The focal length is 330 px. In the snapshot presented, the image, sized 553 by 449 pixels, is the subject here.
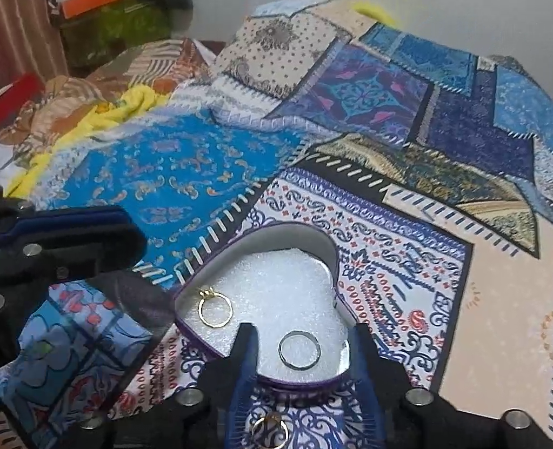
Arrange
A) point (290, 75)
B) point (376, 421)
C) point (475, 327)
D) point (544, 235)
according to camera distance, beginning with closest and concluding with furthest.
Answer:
point (376, 421), point (475, 327), point (544, 235), point (290, 75)

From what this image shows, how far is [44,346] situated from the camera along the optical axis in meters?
0.17

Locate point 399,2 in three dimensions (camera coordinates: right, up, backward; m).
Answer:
(0.467, 0.905, -1.058)

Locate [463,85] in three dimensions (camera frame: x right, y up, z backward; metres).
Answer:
(0.367, 0.289, -0.553)

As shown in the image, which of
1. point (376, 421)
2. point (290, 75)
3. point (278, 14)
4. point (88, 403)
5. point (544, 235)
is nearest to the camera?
point (376, 421)

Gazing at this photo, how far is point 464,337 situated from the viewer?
186mm

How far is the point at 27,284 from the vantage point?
3.06 inches

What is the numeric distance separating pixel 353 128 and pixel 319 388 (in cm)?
35.6

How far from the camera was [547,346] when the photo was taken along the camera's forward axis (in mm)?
177

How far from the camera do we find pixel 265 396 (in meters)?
0.16

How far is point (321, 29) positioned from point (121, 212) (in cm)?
59.5

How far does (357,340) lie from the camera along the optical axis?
105mm

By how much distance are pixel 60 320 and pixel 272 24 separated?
23.63 inches

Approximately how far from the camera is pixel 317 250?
19.9 centimetres

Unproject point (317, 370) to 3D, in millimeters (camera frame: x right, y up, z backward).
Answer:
(19, -71, -151)

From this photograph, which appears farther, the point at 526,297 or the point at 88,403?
the point at 526,297

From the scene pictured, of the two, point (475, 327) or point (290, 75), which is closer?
point (475, 327)

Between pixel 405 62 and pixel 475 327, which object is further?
pixel 405 62

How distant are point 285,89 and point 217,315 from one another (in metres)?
0.43

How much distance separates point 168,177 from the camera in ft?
0.95

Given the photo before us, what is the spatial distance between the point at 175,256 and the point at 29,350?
0.13m

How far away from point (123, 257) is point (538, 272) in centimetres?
30.6

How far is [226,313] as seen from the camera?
6.87 inches
